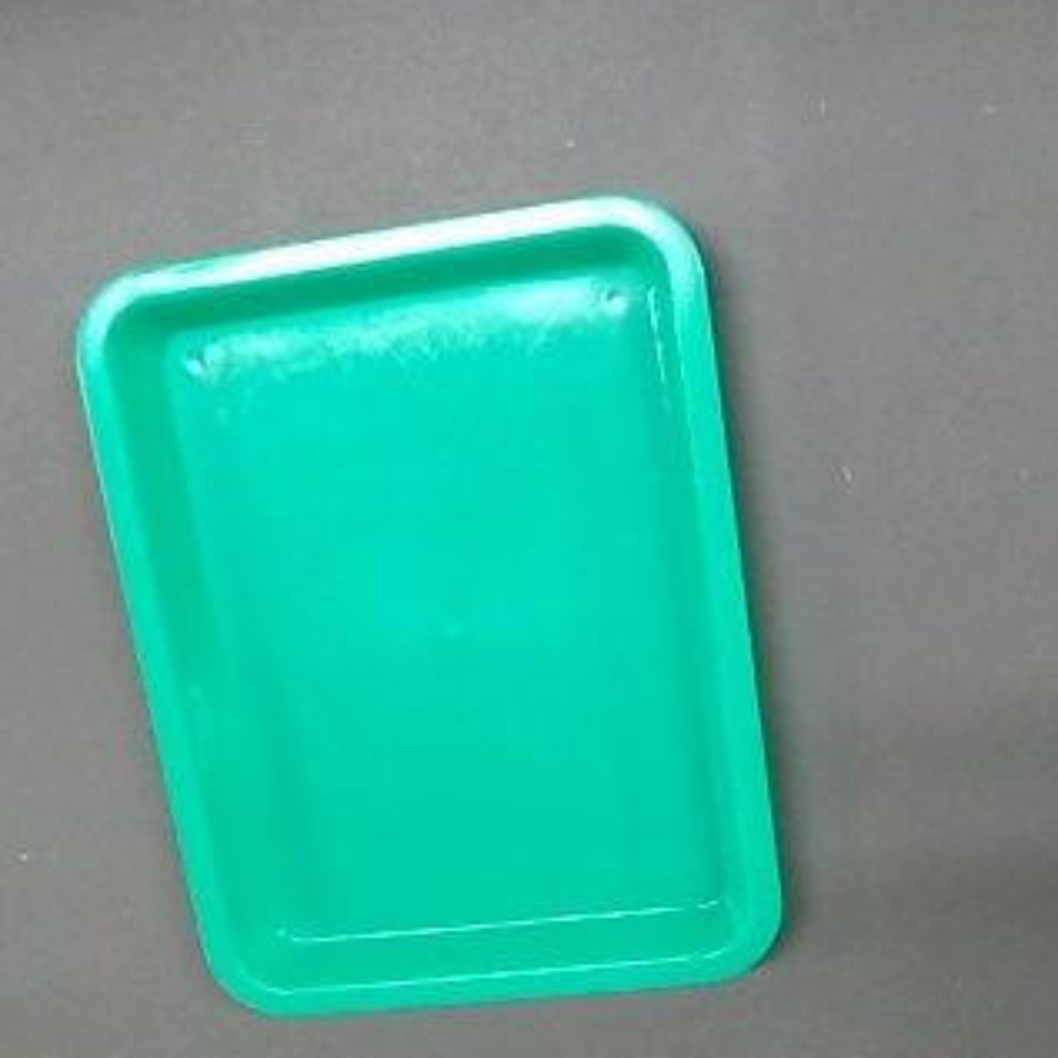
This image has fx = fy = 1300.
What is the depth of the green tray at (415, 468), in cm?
55.6
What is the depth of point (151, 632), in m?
0.560
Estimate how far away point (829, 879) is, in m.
0.580
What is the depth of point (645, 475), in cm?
55.0
